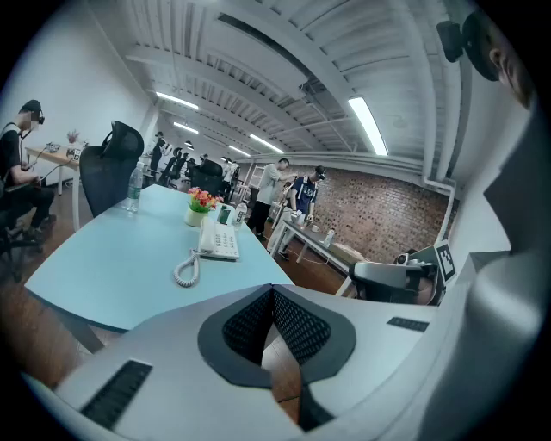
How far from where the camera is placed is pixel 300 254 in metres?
2.40

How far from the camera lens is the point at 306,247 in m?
2.38

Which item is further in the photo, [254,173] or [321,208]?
[254,173]

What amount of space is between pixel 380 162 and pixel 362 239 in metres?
1.63

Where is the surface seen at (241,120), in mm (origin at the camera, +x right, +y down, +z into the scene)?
(-1071, -3244, 3552)

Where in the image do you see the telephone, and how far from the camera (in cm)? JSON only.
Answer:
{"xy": [219, 242], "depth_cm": 50.3}

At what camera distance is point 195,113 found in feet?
11.32

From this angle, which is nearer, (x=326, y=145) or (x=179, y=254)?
(x=179, y=254)

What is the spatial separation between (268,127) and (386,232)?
443.9 cm

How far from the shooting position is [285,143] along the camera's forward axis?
4.35 metres

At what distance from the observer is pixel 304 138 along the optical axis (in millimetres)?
3110

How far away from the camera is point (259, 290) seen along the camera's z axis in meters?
0.09

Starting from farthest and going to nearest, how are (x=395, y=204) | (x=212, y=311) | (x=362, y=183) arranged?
1. (x=362, y=183)
2. (x=395, y=204)
3. (x=212, y=311)

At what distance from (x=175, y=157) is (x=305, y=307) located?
8.406 ft

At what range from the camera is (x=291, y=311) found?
76 millimetres

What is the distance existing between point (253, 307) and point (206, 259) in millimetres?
428

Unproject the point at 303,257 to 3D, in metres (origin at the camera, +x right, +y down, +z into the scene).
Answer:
(0.650, 0.858, 2.810)

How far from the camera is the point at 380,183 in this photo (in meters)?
2.33
